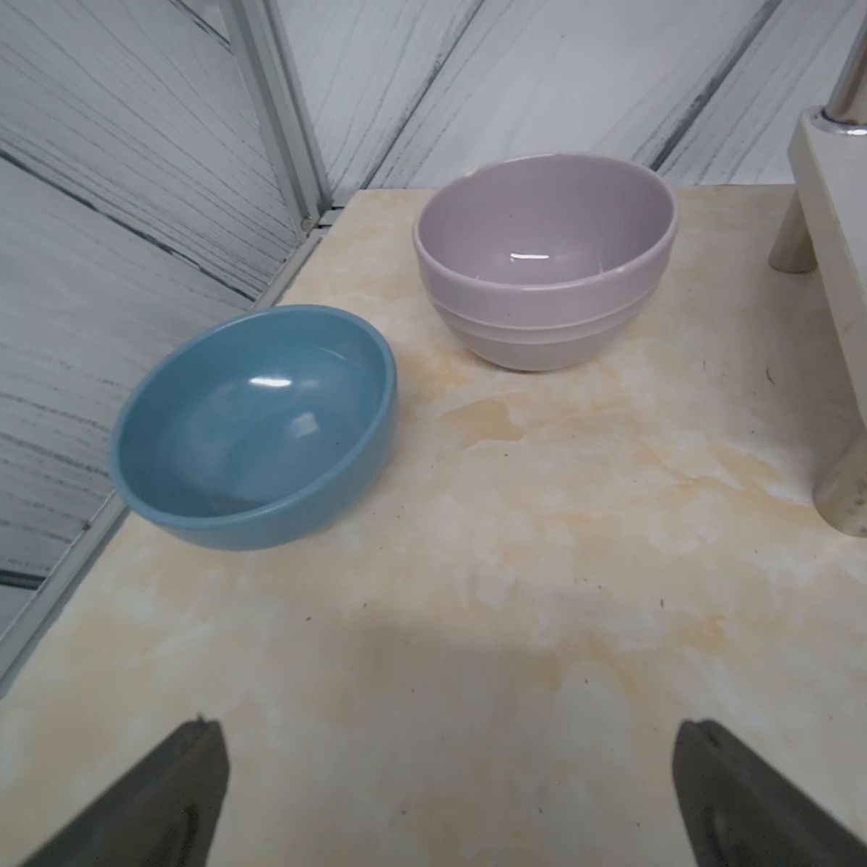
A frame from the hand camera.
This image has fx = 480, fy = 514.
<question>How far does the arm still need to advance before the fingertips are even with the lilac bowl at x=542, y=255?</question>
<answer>0.213 meters</answer>
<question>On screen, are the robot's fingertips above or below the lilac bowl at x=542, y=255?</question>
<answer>below</answer>
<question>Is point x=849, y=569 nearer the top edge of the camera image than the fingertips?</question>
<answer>yes</answer>
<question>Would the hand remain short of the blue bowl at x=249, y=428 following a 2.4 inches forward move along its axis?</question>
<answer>yes</answer>
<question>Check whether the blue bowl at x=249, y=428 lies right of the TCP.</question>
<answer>no</answer>
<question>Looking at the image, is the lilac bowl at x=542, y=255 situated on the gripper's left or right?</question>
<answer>right</answer>
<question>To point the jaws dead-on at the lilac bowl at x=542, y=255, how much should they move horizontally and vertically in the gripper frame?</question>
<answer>0.057 meters to the right, then 0.062 meters up</answer>
